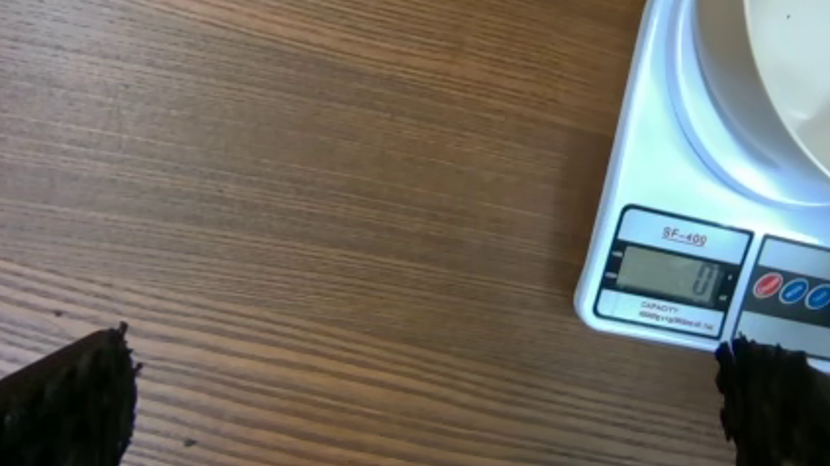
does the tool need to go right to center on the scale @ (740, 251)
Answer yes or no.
yes

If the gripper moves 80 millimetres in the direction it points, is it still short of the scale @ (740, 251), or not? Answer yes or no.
yes

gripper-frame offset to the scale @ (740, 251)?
right: 140 millimetres / down: 104 millimetres / forward: 177 millimetres

